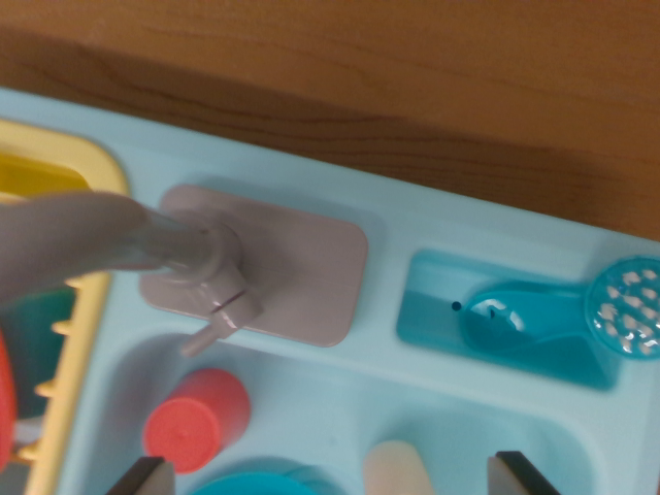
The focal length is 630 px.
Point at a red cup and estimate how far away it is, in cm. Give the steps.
Location: (202, 417)
Edges: (170, 396), (225, 447)
Span in the image = sqrt((225 - 170)^2 + (447 - 396)^2) = 75 px
True span ≈ 3.3 cm
Distance from the camera = focal length * true span / span in the image = 630 * 3.3 / 75 = 27.7 cm
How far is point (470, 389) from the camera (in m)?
0.26
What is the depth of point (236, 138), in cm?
36.1
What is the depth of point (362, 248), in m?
0.24
